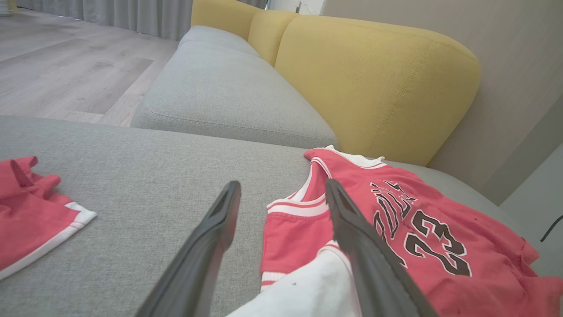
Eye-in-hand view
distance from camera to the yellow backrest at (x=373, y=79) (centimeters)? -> about 61.2 cm
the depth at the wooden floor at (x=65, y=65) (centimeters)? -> about 131.2 cm
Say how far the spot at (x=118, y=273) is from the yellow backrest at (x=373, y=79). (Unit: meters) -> about 0.685 m
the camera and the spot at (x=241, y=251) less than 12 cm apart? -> no
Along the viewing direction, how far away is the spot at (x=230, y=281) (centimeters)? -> about 17.1 cm
